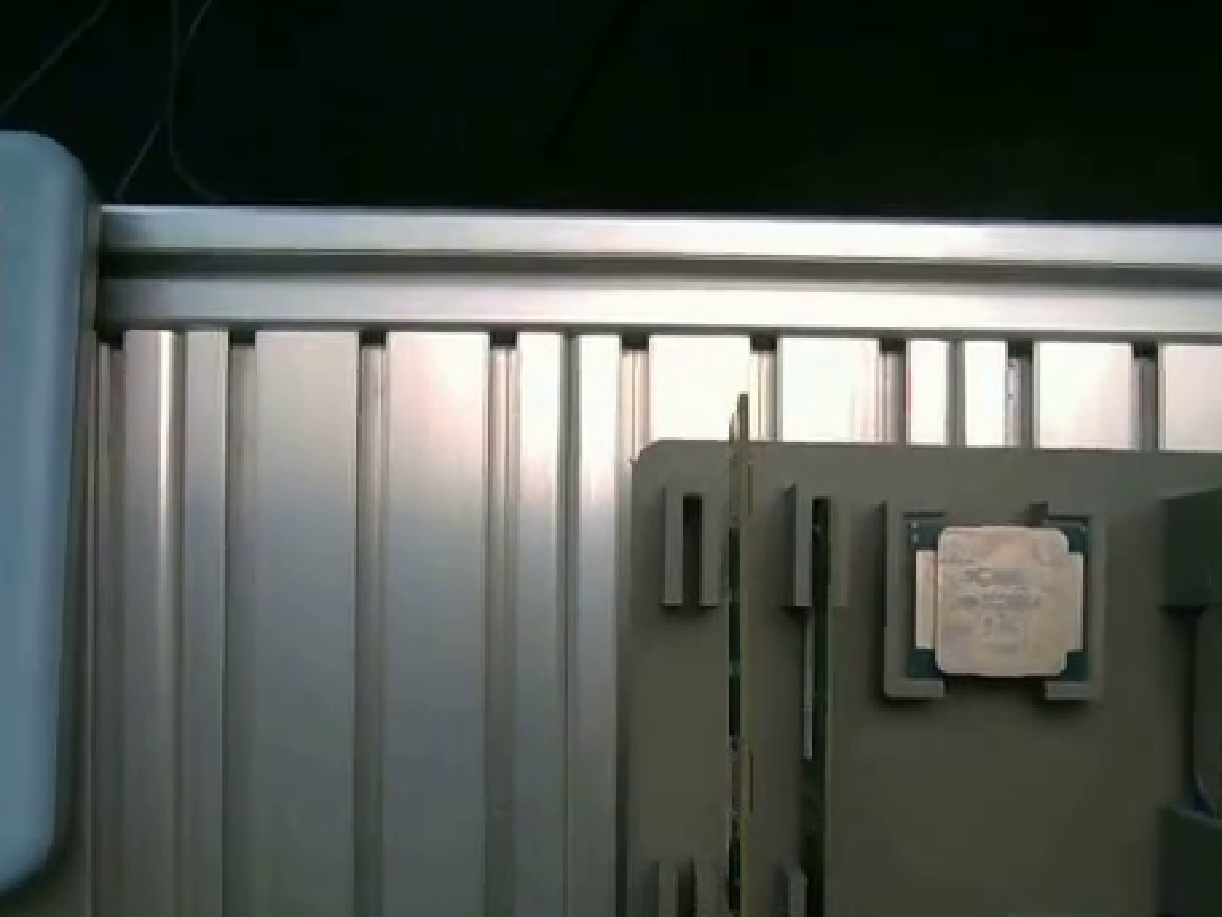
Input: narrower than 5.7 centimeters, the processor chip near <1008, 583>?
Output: yep
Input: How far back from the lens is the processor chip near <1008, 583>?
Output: Its depth is about 30.4 centimeters.
